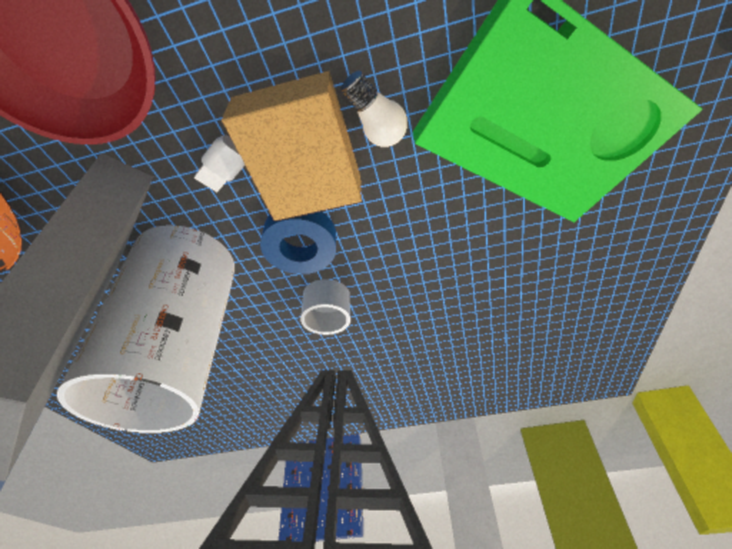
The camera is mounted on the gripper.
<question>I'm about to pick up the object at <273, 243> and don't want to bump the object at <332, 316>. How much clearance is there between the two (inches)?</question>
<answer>1.2</answer>
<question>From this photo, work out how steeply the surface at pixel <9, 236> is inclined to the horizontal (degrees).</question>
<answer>25</answer>
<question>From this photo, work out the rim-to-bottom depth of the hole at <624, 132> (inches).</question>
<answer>0.2</answer>
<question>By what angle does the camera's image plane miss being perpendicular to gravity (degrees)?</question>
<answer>47</answer>
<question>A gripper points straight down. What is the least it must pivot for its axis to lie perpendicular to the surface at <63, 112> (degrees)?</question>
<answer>50</answer>
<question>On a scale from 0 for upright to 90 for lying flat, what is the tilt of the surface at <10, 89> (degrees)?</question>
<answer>37</answer>
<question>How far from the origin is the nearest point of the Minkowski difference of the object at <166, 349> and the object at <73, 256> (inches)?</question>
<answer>0.2</answer>
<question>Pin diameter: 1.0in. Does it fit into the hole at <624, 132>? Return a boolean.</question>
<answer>true</answer>
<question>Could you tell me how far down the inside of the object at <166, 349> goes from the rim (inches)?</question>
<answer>5.4</answer>
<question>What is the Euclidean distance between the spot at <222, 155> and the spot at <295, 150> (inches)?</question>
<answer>2.2</answer>
